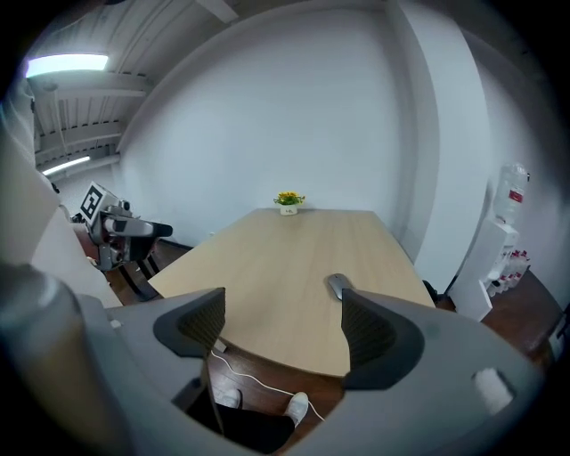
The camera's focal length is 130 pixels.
viewer distance to point (276,157): 99.7 cm
lens-to-point (272,182) distance: 108.8 cm
closer one (point (353,277), point (276,318)): point (276,318)
range to point (238,170): 112.2 cm
point (203,240) observed depth: 167.2 cm
point (349,333) depth from viewpoint: 6.9 cm
